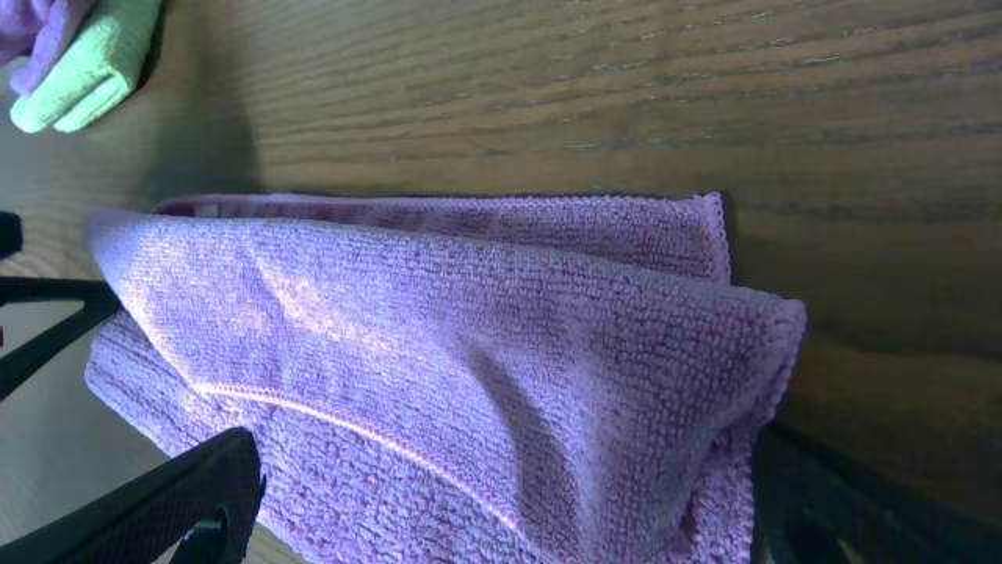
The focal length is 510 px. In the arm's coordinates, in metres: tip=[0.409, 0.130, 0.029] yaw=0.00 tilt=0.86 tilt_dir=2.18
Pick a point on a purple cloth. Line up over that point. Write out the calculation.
Purple cloth: pixel (495, 365)
Spot straight below the gripper: (537, 460)
Error right in the picture: about -0.009 m
Error up in the picture: about 0.020 m
Picture right, in the arm's axes = (cos(yaw), sin(yaw)) = (cos(0.00), sin(0.00)) = (1.000, 0.000)
Picture up, in the arm's axes = (-sin(yaw), cos(yaw)) = (0.000, 1.000)
Move = error right * picture right + error up * picture up = -0.009 * (1.000, 0.000) + 0.020 * (0.000, 1.000) = (-0.009, 0.020) m
Goal = tip + move = (0.409, 0.130) + (-0.009, 0.020) = (0.400, 0.150) m
Distance to move = sqrt((-0.009)^2 + 0.020^2) = 0.022 m
Lined up to begin with (within 0.02 m)? 0.022 >= 0.02, so no
